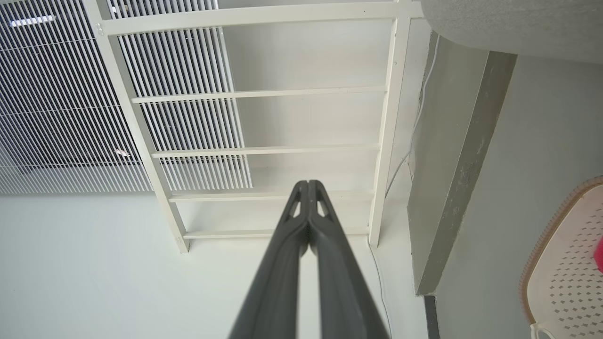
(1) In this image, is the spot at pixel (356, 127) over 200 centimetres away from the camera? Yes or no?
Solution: no
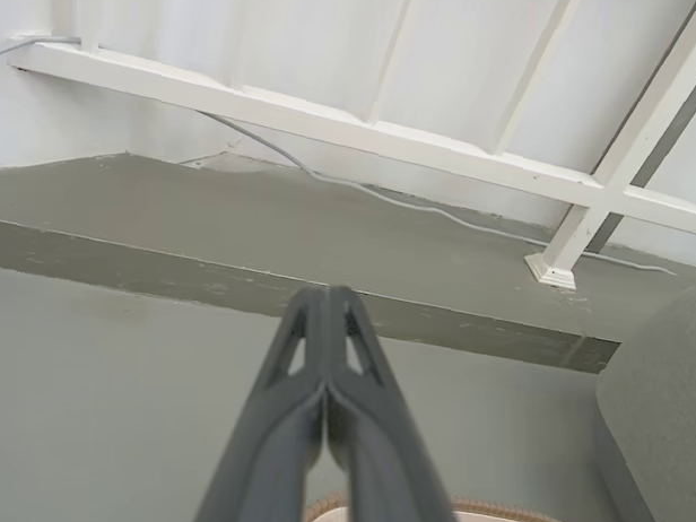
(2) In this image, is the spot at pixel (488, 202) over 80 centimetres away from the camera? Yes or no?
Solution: yes
